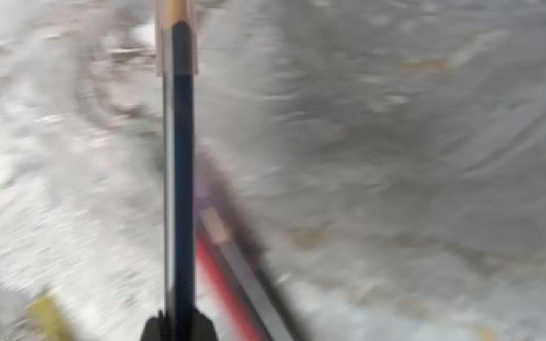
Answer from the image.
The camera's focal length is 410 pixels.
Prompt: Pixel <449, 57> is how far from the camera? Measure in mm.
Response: Approximately 118 mm.

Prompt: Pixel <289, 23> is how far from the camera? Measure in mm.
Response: Approximately 132 mm.

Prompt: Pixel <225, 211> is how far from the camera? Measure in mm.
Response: Approximately 149 mm.

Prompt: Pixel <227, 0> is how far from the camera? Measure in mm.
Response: Approximately 139 mm.

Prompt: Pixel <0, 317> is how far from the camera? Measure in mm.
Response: Approximately 209 mm.

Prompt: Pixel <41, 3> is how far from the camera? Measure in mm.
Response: Approximately 174 mm.

